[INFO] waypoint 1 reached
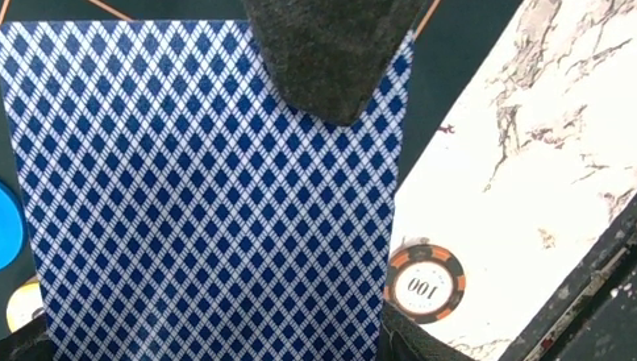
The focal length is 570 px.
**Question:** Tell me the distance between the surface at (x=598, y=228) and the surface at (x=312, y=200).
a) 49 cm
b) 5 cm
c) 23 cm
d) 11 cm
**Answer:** c

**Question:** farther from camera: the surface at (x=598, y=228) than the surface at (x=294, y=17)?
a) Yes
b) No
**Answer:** a

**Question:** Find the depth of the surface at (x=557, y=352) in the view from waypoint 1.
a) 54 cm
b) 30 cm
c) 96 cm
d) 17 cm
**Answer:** b

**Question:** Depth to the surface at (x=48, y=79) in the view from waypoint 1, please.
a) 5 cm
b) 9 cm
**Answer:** b

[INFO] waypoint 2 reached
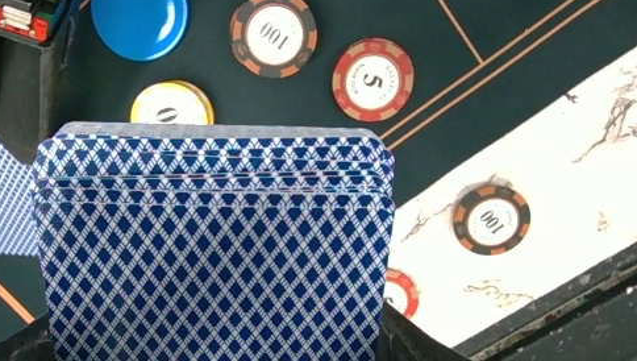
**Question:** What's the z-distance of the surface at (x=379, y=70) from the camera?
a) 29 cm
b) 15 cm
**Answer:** a

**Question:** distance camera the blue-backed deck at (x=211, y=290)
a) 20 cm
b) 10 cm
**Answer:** b

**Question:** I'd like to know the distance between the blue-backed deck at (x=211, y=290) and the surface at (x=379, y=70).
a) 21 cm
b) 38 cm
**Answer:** a

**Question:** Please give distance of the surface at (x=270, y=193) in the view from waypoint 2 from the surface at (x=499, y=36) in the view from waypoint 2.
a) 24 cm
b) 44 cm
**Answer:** a

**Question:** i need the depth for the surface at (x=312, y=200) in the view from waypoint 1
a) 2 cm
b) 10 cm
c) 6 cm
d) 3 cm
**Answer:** b

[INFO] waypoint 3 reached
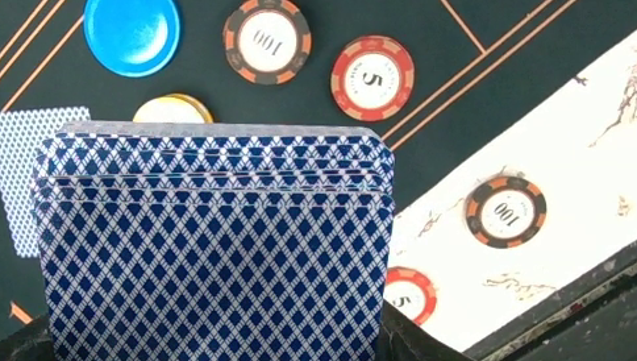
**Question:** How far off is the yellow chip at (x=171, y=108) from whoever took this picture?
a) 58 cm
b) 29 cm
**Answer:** b

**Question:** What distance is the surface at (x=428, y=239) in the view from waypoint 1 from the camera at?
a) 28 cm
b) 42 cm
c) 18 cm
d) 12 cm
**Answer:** a

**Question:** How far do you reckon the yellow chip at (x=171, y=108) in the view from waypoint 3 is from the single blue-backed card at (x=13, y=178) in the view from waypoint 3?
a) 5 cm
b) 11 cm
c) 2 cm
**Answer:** b

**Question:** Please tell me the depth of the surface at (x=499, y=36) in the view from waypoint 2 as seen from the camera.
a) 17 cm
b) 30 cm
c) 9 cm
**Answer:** b

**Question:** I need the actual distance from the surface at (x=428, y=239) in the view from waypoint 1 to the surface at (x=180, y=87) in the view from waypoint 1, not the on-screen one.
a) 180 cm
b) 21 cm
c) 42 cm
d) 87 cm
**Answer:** b

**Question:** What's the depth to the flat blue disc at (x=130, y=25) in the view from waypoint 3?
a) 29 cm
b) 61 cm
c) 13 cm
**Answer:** a

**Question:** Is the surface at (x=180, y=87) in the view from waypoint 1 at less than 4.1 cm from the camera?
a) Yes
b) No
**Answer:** b

